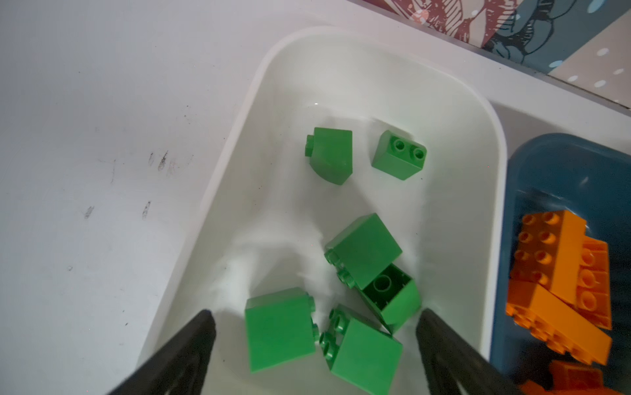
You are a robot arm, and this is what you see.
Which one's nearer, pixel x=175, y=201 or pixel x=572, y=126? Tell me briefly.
Pixel x=175, y=201, it seems.

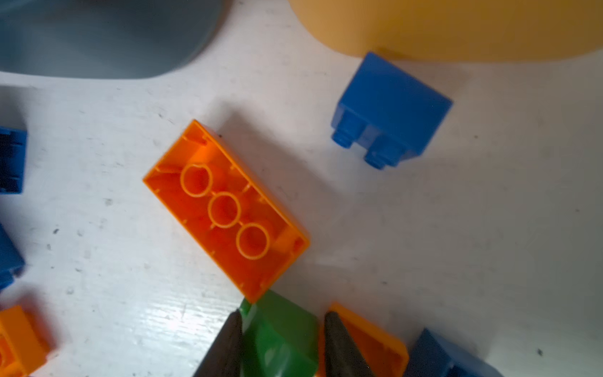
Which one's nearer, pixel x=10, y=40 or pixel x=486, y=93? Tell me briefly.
Pixel x=10, y=40, it seems.

